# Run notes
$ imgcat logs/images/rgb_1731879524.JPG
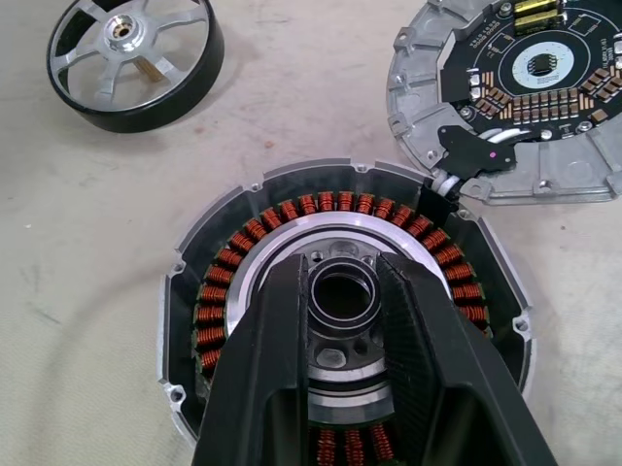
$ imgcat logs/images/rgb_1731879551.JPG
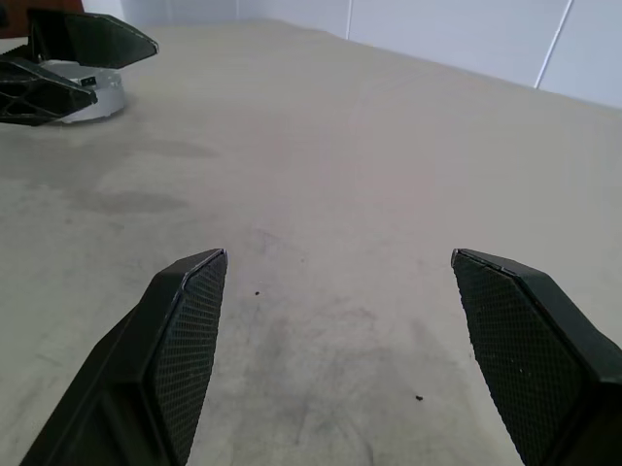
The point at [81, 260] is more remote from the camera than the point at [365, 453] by 76 millimetres.
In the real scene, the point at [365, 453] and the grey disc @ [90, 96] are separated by 195 millimetres, point to point.
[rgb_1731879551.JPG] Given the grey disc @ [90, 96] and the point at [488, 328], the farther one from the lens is the grey disc @ [90, 96].
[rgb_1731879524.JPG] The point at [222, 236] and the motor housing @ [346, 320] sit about 52 millimetres from each other.
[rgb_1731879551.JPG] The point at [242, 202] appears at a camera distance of 275 millimetres.
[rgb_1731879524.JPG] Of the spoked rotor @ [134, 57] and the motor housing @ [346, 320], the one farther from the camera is the spoked rotor.
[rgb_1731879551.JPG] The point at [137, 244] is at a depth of 233 millimetres.
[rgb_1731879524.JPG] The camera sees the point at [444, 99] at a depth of 124 millimetres.
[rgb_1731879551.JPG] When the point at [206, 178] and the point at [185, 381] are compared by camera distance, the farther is the point at [206, 178].
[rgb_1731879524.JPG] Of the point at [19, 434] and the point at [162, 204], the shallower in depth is the point at [19, 434].
